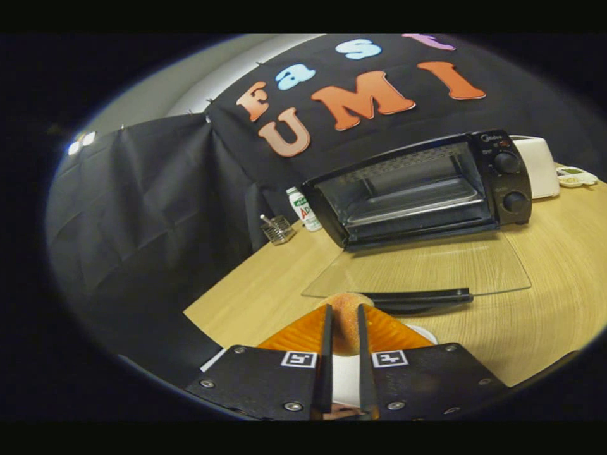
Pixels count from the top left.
Which is farther out, the point at <229, 204> or the oven at <422, 189>?
point at <229, 204>
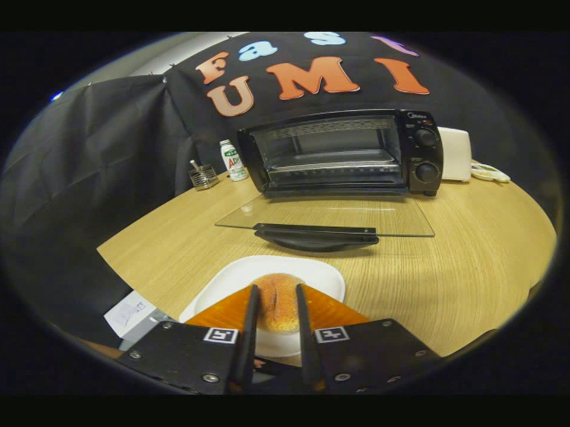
Which is farther out, the point at <424, 273> or the green label at <233, 160>?
green label at <233, 160>
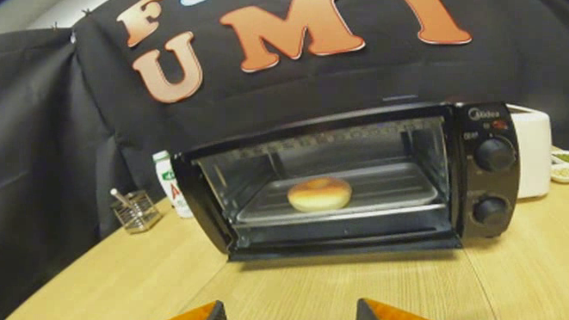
Which is farther out, the point at <231, 81> or the tray at <392, 188>?
point at <231, 81>
